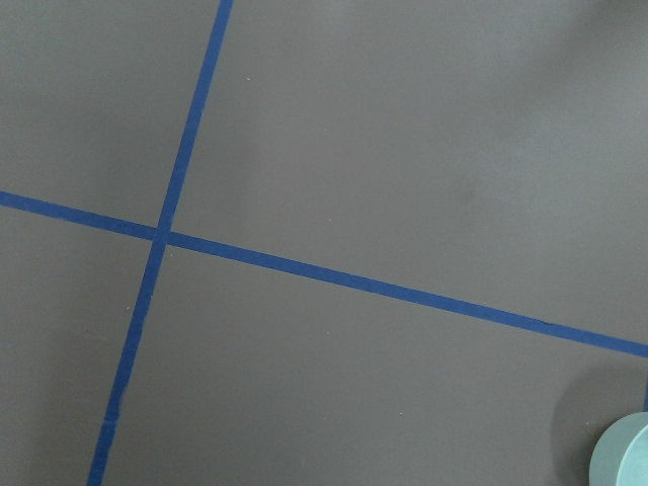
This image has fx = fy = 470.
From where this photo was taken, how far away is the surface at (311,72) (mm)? It's 376 millimetres away.
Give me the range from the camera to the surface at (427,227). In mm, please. Roughly 371 millimetres from the viewpoint.
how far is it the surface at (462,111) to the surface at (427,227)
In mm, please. Roughly 101 millimetres in a straight line.
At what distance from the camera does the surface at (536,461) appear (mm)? Its depth is about 357 millimetres.
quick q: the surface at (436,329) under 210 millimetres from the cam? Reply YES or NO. NO
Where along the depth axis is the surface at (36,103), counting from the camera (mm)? Maybe 353 millimetres.
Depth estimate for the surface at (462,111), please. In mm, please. Looks like 384 millimetres.
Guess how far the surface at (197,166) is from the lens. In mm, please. Close to 359 millimetres.
